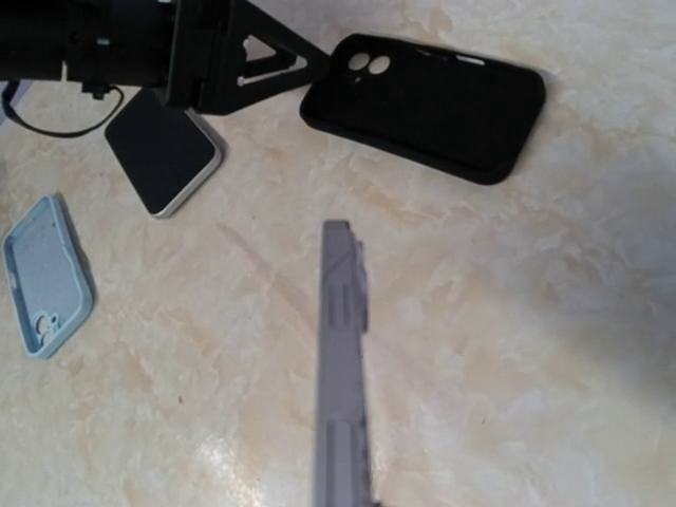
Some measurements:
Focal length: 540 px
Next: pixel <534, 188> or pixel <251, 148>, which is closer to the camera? pixel <534, 188>
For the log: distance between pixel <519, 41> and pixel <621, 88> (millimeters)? ~73 mm
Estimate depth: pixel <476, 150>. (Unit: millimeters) ~296 mm
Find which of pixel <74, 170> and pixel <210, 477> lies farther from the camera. pixel <74, 170>
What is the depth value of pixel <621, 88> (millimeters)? ~274 mm
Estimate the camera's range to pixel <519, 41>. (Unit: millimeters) ~315 mm
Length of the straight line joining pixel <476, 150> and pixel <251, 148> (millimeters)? ~163 mm
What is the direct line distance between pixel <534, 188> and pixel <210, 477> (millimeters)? ~246 mm
